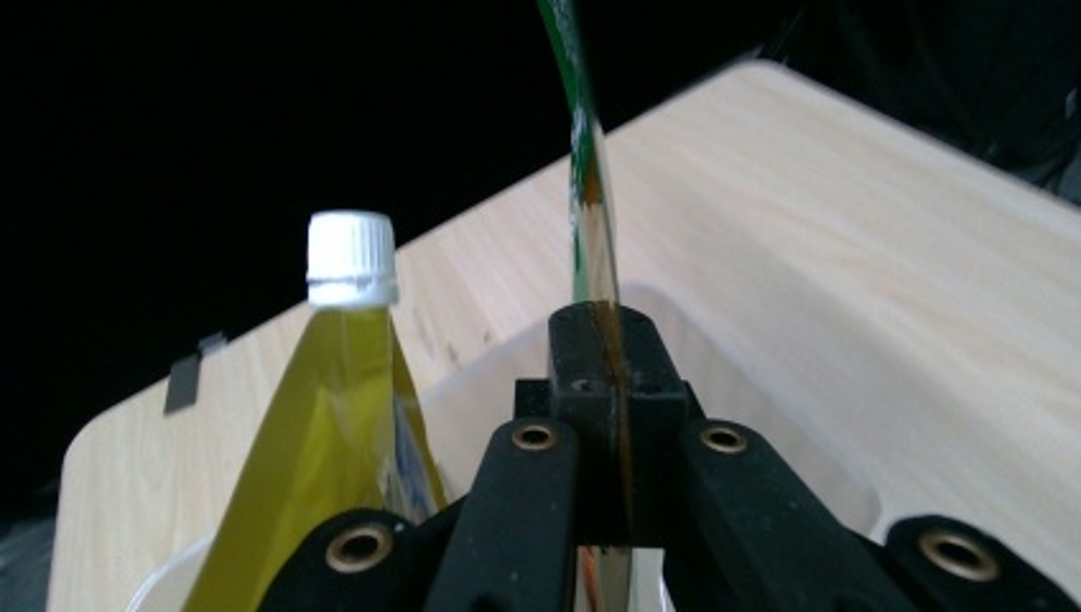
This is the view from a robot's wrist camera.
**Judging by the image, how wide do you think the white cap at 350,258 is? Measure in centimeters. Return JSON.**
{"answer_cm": 1.9}

